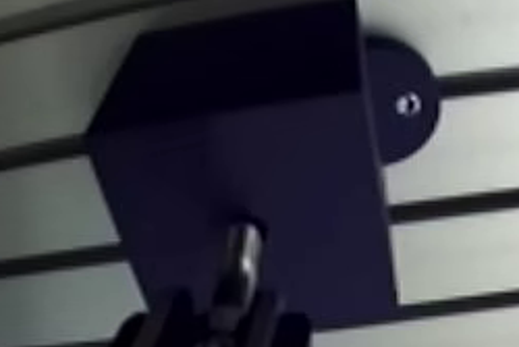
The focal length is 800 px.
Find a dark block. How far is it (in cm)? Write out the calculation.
Position in the image: (229, 140)
Edge pixels: (107, 196), (376, 157)
Apparent size = sqrt((376 - 107)^2 + (196 - 157)^2) = 272 px
True size: about 7.3 cm
Distance from the camera = focal length * true size / apparent size = 800 * 7.3 / 272 = 21.5 cm
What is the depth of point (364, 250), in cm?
22.1
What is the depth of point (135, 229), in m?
0.215
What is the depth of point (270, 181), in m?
0.207
